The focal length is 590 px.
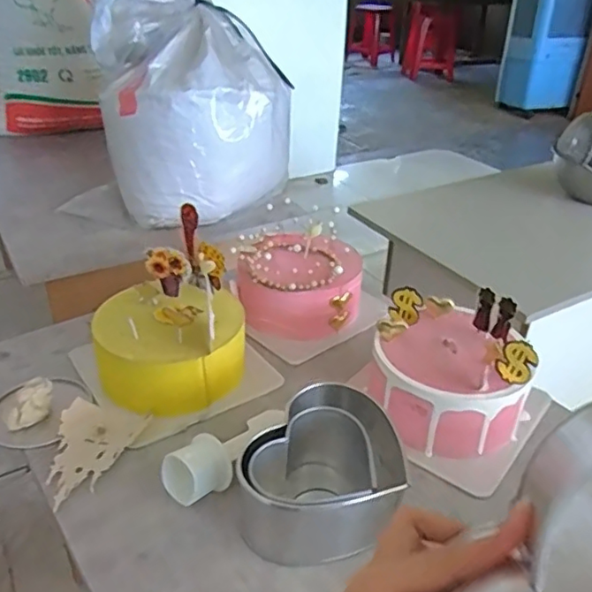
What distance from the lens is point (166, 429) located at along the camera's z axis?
670mm

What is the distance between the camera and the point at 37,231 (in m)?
1.141

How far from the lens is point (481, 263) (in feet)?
4.825

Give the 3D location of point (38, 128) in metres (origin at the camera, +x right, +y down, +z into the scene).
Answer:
(-0.655, -0.426, 1.513)

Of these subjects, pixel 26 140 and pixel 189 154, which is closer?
pixel 189 154

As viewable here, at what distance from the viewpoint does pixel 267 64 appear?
114.2cm

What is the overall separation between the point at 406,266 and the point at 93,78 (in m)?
0.863

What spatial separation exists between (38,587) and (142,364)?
0.604 metres

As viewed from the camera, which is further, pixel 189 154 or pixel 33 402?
pixel 189 154

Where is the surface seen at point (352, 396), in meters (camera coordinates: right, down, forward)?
(0.058, 0.104, 0.615)

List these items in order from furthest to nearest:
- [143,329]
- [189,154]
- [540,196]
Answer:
[540,196]
[189,154]
[143,329]

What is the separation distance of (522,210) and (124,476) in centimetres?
115.5

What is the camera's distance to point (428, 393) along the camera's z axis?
623 millimetres

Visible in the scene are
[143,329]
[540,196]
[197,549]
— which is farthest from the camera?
[540,196]

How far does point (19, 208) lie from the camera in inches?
45.28

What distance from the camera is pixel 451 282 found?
4.524ft

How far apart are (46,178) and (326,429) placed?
3.774 feet

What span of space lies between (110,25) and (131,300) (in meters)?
0.596

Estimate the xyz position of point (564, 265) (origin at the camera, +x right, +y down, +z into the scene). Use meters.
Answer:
(0.640, -0.073, 1.420)

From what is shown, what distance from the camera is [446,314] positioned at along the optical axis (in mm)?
718

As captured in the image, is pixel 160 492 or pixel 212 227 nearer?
pixel 160 492

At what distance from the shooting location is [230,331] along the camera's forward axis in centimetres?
69.0

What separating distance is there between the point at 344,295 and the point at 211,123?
0.446 metres
